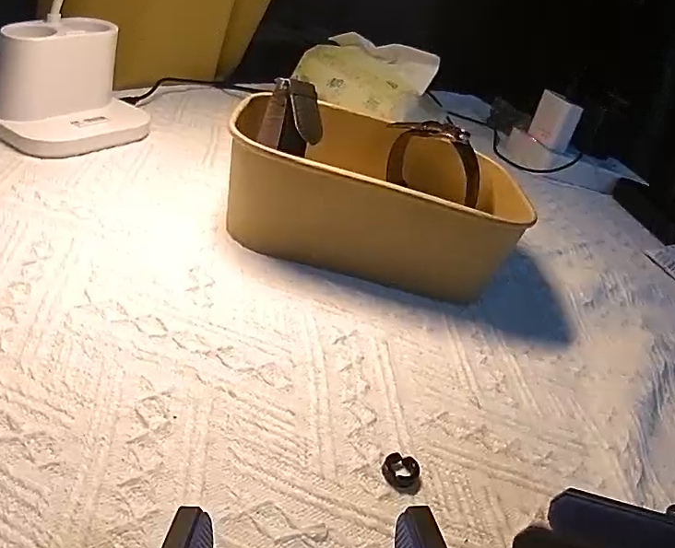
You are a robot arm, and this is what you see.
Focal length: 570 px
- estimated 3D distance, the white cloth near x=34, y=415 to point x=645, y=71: 120.1 cm
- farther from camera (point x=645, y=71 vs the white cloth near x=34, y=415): Point x=645, y=71
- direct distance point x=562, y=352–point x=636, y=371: 5.3 cm
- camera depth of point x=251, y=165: 26.1 cm
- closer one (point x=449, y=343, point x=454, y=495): Point x=454, y=495
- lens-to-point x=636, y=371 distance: 29.6 cm
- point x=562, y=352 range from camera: 29.2 cm
